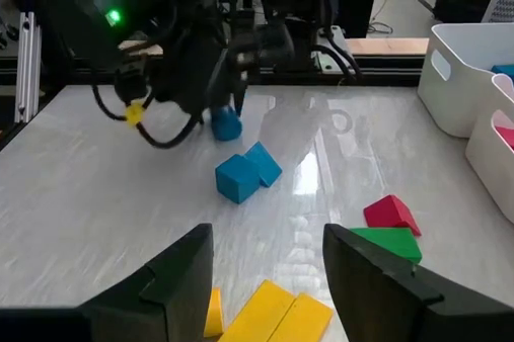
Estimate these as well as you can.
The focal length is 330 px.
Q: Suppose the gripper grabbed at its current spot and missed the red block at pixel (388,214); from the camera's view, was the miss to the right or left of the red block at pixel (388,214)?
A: left
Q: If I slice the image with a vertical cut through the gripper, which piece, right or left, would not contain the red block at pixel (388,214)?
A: left
